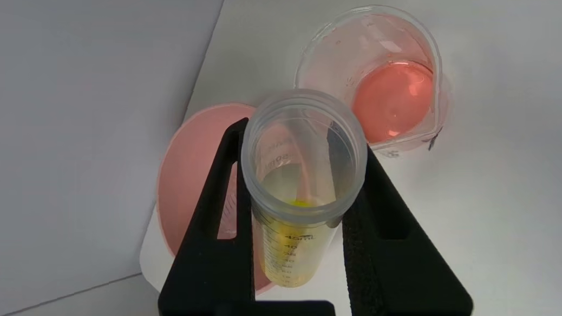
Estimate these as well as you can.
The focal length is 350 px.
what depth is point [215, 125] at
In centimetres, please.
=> 29.4 cm.
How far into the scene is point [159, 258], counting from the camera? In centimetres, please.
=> 41.0 cm.
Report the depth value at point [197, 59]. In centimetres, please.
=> 37.5 cm.
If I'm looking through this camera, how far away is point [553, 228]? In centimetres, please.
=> 24.3 cm.
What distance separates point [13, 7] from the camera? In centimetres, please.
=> 21.9 cm.
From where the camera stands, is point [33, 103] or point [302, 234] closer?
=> Point [302, 234].
